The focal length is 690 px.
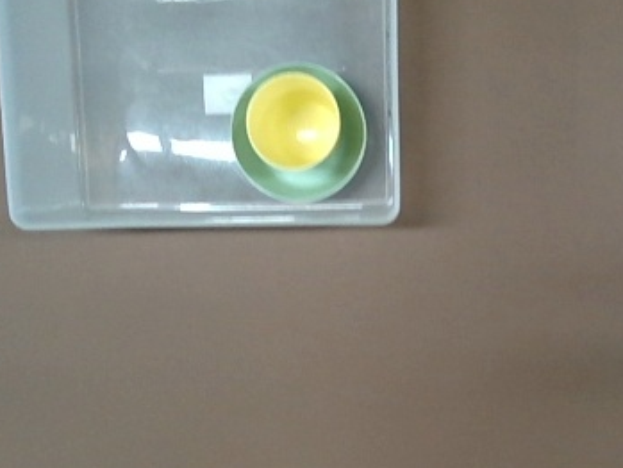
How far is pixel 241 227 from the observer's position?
0.682 meters

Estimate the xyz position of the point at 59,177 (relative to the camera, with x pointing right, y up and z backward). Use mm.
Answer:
(-226, 50, -679)

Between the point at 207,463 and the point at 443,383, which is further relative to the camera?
the point at 207,463

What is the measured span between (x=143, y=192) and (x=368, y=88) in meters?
0.237

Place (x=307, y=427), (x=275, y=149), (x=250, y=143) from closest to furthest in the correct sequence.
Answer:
(x=275, y=149), (x=250, y=143), (x=307, y=427)

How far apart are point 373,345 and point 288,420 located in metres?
0.114

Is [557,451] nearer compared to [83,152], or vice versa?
[557,451]

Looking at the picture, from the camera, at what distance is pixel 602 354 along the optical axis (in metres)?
0.625

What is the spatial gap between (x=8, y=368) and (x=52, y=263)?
117 millimetres

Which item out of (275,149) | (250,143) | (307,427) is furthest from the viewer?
(307,427)

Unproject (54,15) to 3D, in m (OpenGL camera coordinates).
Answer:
(-0.228, 0.197, -0.679)

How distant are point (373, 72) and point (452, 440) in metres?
0.361

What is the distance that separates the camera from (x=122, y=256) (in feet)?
2.314

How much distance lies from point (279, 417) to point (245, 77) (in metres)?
0.328

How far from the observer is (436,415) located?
659mm

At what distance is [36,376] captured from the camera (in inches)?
28.69

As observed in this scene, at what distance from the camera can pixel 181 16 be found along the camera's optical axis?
679 millimetres

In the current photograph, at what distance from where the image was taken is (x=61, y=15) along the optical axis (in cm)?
69.0

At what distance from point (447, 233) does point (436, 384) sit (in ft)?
0.486

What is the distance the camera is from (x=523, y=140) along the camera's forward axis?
62.8 centimetres

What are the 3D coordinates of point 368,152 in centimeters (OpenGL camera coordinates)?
(5.5, 7.6, -65.4)

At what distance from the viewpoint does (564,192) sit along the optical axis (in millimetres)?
623

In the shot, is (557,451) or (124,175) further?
(124,175)
